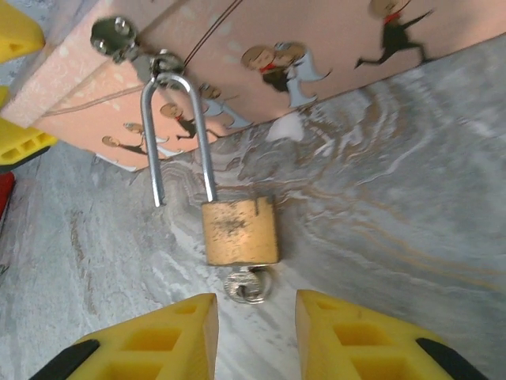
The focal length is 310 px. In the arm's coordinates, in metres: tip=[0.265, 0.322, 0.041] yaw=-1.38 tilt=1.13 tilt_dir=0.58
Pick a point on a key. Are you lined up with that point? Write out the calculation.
Key: pixel (243, 286)
Going straight down, the gripper lands at: (298, 316)
Error right in the picture ≈ -0.023 m
Error up in the picture ≈ 0.014 m
Picture right, in the arm's axes = (cos(yaw), sin(yaw)) = (cos(-1.38), sin(-1.38)) = (0.190, -0.982)
Picture up, in the arm's axes = (-sin(yaw), cos(yaw)) = (0.982, 0.190)
Move = error right * picture right + error up * picture up = -0.023 * (0.190, -0.982) + 0.014 * (0.982, 0.190) = (0.009, 0.025) m
Goal = tip + move = (0.265, 0.322) + (0.009, 0.025) = (0.274, 0.347) m
Length of the move = sqrt(0.009^2 + 0.025^2) = 0.027 m
Lined up (within 0.02 m)? 0.027 >= 0.02, so no
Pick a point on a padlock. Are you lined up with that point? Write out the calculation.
Padlock: pixel (239, 229)
Going straight down, the gripper lands at: (298, 316)
Error right in the picture ≈ -0.010 m
Error up in the picture ≈ 0.029 m
Picture right, in the arm's axes = (cos(yaw), sin(yaw)) = (cos(-1.38), sin(-1.38)) = (0.190, -0.982)
Picture up, in the arm's axes = (-sin(yaw), cos(yaw)) = (0.982, 0.190)
Move = error right * picture right + error up * picture up = -0.010 * (0.190, -0.982) + 0.029 * (0.982, 0.190) = (0.027, 0.015) m
Goal = tip + move = (0.265, 0.322) + (0.027, 0.015) = (0.292, 0.337) m
Length of the move = sqrt(0.027^2 + 0.015^2) = 0.031 m
Lined up (within 0.02 m)? 0.031 >= 0.02, so no
